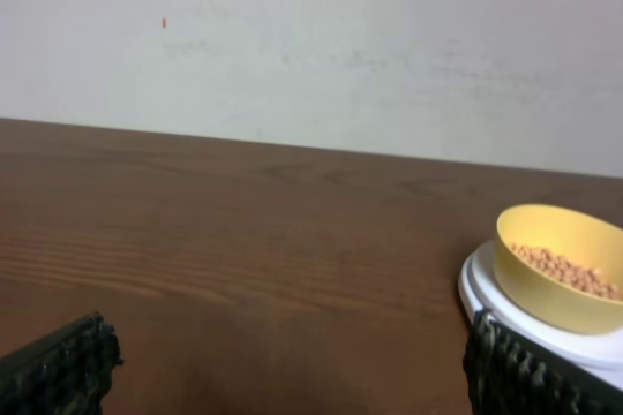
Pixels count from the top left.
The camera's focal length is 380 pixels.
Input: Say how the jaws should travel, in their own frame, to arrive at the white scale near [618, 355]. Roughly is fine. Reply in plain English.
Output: 230 mm to the right, 138 mm down and 120 mm forward in the hand's frame.
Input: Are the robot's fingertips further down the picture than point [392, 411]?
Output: No.
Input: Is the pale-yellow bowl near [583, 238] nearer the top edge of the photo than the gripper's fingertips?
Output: Yes.
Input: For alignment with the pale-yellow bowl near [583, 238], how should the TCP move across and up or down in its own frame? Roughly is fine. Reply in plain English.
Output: The sideways and vertical offset from the gripper's axis to the pale-yellow bowl near [583, 238] is 252 mm to the right and 94 mm down.
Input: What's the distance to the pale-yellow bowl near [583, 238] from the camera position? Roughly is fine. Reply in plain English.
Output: Somewhere near 325 mm.
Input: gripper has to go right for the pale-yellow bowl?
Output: Yes
